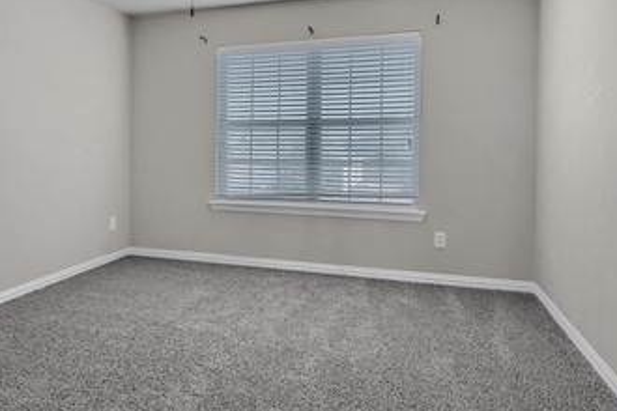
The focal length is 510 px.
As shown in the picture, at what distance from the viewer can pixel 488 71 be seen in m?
3.97

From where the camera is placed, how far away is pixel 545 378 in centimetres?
265

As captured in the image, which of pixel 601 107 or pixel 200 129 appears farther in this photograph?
pixel 200 129

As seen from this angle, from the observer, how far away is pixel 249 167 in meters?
4.51

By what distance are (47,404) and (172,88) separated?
313 cm

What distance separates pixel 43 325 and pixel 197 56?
2.65 m

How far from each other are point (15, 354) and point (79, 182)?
5.95 ft

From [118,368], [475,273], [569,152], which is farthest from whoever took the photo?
[475,273]

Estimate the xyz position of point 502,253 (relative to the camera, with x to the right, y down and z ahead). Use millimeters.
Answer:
(1382, 326, 4124)

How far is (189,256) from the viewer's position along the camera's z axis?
15.3 ft

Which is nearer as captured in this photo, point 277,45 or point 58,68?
point 58,68

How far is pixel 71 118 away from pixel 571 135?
3.44 meters

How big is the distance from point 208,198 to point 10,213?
1.74m

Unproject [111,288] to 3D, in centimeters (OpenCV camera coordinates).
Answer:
(-148, 62, 369)

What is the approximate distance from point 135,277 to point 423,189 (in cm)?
238

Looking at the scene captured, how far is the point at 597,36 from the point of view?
2654 mm

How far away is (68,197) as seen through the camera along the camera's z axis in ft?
12.7

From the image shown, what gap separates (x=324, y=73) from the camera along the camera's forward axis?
4269 millimetres

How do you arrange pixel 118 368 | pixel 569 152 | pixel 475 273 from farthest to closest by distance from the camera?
1. pixel 475 273
2. pixel 569 152
3. pixel 118 368

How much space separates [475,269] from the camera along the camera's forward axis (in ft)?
13.7

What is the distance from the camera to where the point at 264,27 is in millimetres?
4320

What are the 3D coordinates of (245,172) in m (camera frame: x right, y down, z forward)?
(-0.58, -0.30, 4.52)

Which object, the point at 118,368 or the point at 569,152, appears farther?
the point at 569,152
